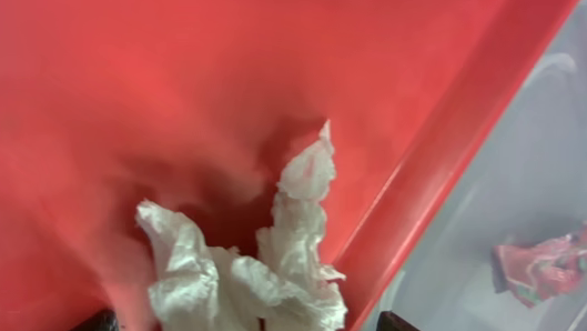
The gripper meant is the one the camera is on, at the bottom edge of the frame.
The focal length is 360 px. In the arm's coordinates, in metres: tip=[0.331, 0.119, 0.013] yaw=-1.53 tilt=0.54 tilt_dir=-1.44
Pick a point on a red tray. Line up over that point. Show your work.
Red tray: pixel (85, 106)
Where the gripper would land: (245, 327)
Error right in the picture ≈ -0.028 m
Error up in the picture ≈ 0.057 m
Picture right, in the arm's axes = (cos(yaw), sin(yaw)) = (cos(-1.53), sin(-1.53)) = (0.041, -0.999)
Picture up, in the arm's axes = (-sin(yaw), cos(yaw)) = (0.999, 0.041)
Move = error right * picture right + error up * picture up = -0.028 * (0.041, -0.999) + 0.057 * (0.999, 0.041) = (0.056, 0.030) m
New position = tip + move = (0.331, 0.119) + (0.056, 0.030) = (0.387, 0.149) m
Distance to move = sqrt(0.056^2 + 0.030^2) = 0.064 m
Lined up to begin with (within 0.02 m)? 0.064 >= 0.02, so no
